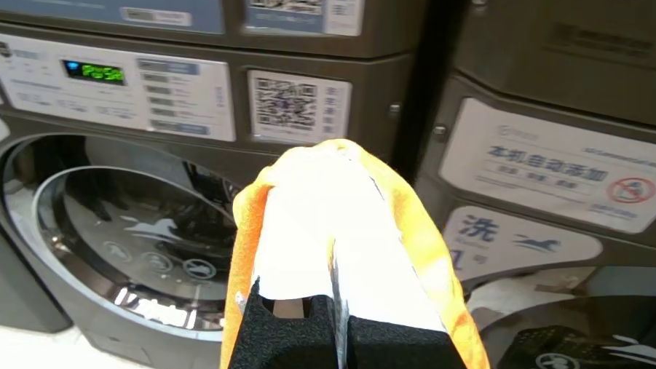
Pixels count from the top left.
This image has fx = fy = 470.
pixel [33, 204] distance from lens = 713 mm
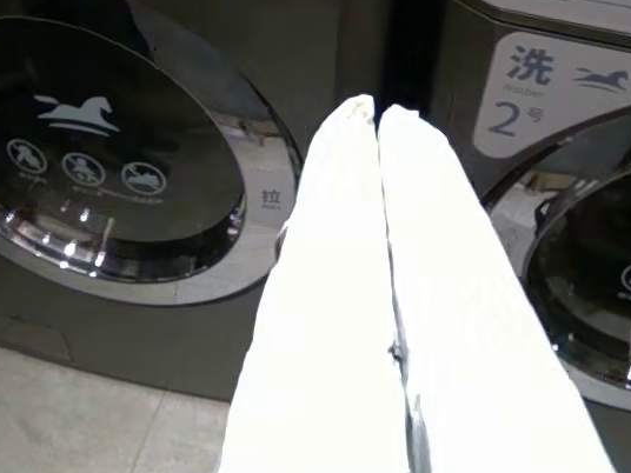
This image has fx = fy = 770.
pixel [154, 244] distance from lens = 1023 mm
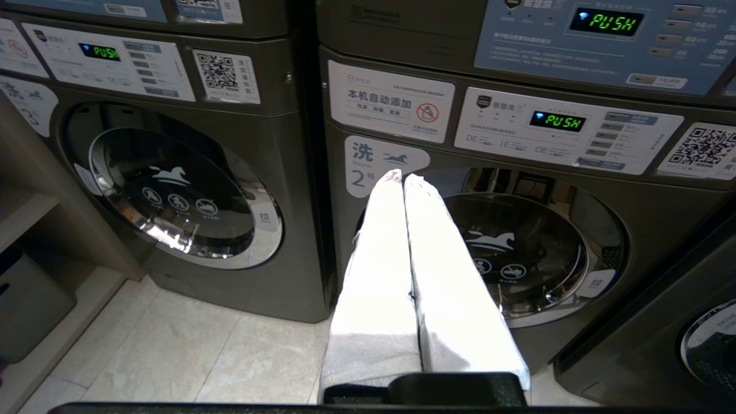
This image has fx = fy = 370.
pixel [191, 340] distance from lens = 1276 mm
